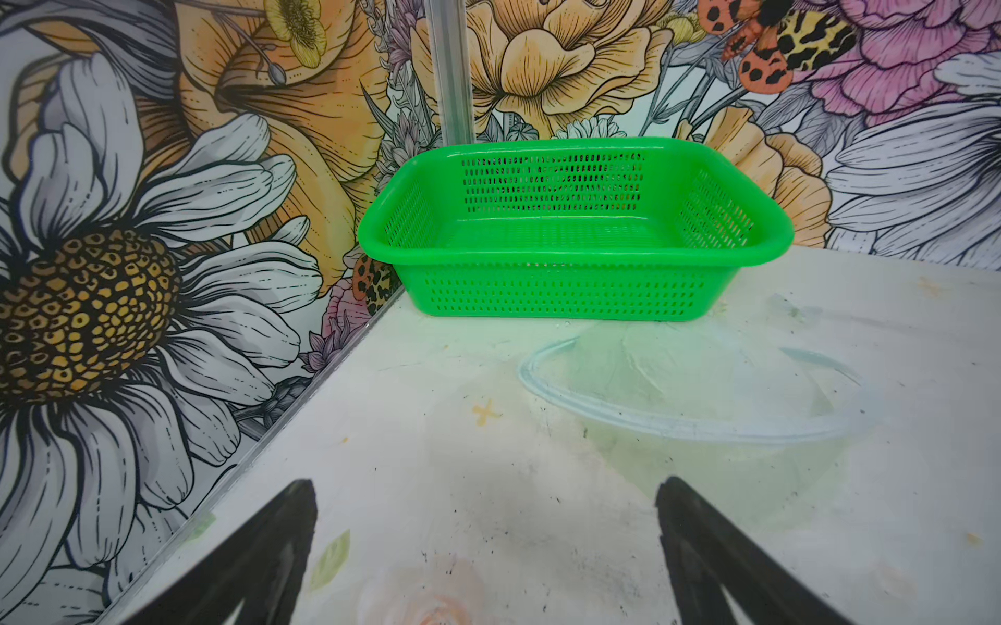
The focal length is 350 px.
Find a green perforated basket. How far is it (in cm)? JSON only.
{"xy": [599, 228], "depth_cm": 49.2}
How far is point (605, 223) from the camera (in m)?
0.50
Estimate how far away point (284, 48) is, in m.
0.29
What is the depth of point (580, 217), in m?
0.51
